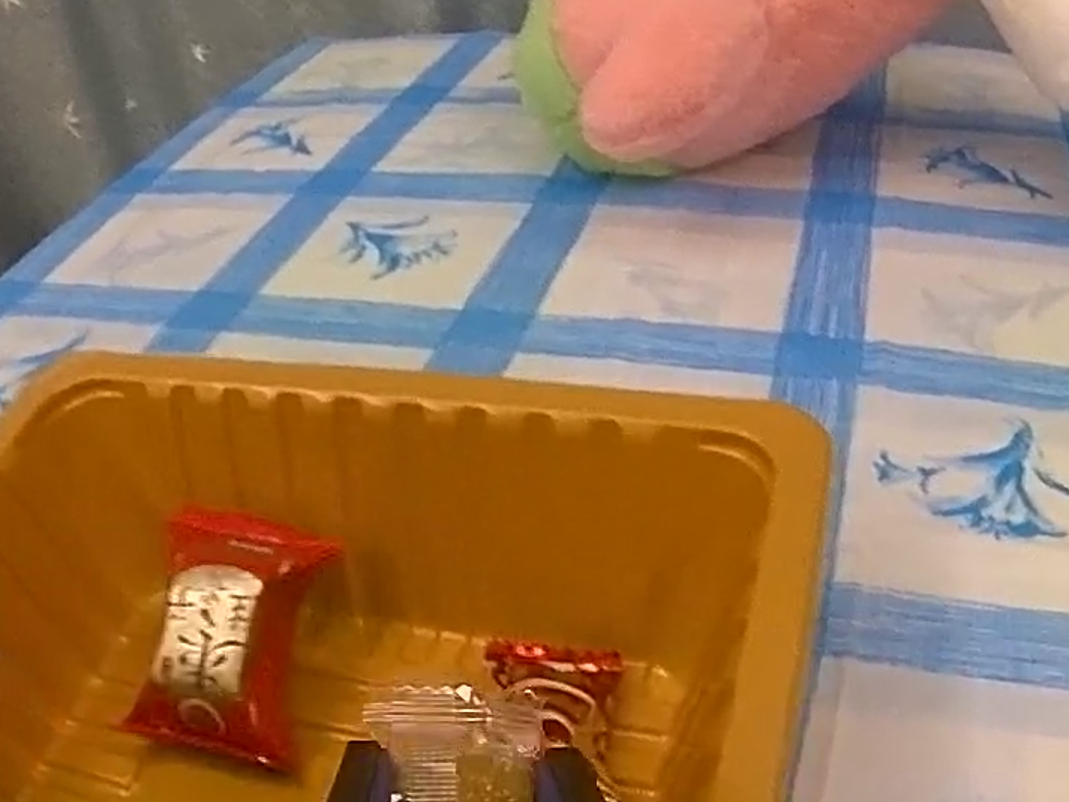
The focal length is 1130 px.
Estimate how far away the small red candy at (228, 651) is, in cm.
28.7
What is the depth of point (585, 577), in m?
0.275
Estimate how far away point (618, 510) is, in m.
0.264
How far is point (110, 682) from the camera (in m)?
0.302
